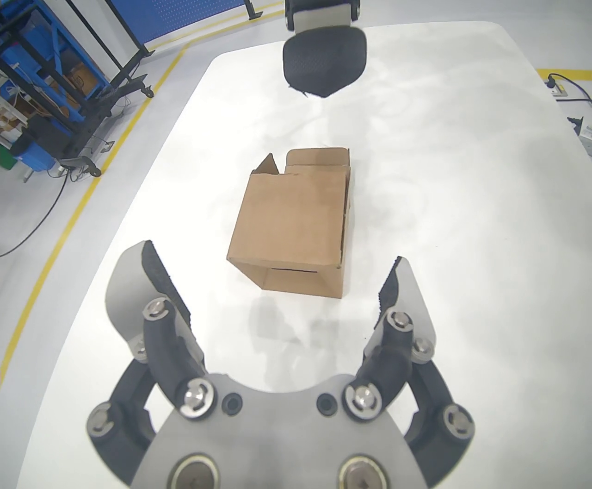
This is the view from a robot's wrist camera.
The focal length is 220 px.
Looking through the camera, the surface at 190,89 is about 185 cm away.
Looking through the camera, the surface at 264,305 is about 22 cm away.
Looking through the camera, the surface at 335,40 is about 14 cm away.
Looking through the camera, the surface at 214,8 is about 217 cm away.
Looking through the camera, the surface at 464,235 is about 20 cm away.
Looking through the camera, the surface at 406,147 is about 27 cm away.
